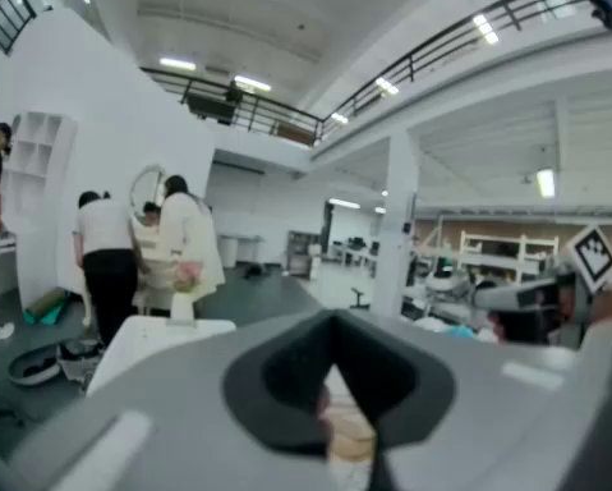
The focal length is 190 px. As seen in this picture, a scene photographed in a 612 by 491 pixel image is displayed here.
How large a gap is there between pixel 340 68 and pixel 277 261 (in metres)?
4.758

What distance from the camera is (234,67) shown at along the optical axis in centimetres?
408.3

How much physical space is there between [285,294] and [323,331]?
3303 mm

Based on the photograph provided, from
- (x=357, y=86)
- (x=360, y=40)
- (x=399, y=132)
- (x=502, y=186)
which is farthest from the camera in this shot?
(x=357, y=86)

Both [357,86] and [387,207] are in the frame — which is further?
[357,86]

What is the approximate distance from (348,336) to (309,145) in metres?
4.259

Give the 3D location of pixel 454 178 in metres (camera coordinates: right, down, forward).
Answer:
(2.791, -1.202, 2.848)

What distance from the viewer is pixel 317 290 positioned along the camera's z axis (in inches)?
147.60

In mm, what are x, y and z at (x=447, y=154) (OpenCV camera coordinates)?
(2116, -1326, 2203)

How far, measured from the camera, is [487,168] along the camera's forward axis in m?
2.184

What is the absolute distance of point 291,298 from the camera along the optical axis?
317.2cm

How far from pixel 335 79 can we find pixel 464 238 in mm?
5807

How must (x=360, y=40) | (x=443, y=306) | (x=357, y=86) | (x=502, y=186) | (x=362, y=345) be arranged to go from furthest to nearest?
(x=357, y=86), (x=502, y=186), (x=360, y=40), (x=443, y=306), (x=362, y=345)

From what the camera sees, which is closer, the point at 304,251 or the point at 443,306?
the point at 443,306

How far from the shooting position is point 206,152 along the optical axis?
1.852 metres

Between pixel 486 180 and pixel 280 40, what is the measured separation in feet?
18.925

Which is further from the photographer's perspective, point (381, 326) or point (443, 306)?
point (443, 306)

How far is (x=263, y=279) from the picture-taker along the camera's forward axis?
3931 mm

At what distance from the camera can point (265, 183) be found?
4.327 metres

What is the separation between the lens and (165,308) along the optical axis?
185.5 cm

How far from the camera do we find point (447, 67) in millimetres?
957

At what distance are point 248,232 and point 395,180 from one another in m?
3.440

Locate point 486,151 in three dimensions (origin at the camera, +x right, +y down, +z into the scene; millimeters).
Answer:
(2461, -1219, 1758)
